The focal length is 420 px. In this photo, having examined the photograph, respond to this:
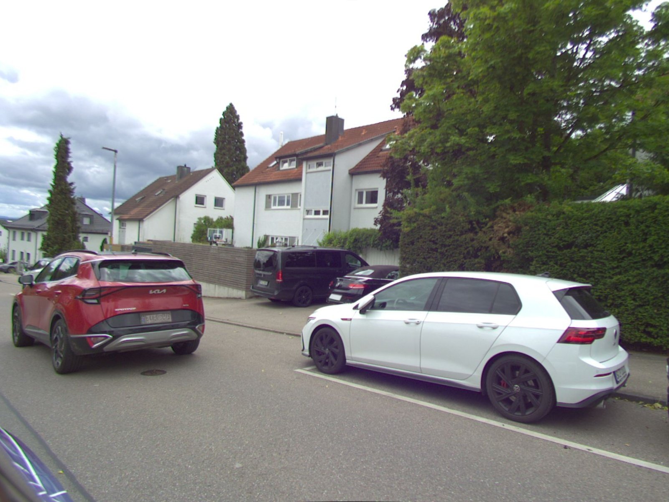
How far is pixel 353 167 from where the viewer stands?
23.0 meters

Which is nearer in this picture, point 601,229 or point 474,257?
point 601,229

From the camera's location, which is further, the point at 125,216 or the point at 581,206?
the point at 125,216

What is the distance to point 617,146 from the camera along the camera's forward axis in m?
8.79

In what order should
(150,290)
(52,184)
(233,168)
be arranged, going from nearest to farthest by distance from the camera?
(150,290) < (52,184) < (233,168)

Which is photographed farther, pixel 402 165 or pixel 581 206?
pixel 402 165

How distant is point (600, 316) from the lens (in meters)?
3.80

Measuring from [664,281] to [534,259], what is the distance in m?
2.19

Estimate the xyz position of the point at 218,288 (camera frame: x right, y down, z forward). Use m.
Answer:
(-1.46, 0.47, 5.36)

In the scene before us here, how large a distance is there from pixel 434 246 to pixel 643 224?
3894 mm

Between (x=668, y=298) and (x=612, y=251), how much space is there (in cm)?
105

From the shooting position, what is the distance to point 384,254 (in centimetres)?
1706

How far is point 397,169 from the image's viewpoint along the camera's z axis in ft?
51.6

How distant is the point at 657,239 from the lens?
6.35 meters

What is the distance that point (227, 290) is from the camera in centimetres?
550

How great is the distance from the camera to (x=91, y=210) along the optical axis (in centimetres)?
6382

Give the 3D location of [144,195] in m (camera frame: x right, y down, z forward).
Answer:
(-20.85, -5.92, 46.95)

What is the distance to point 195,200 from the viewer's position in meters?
39.4

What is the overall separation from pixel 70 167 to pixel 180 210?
12.5 metres

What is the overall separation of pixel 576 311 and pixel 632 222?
13.1ft

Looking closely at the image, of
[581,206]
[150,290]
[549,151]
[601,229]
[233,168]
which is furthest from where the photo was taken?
[233,168]

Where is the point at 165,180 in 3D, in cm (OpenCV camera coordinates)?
(-1889, -776, 4784)

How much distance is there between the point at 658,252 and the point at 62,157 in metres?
46.6
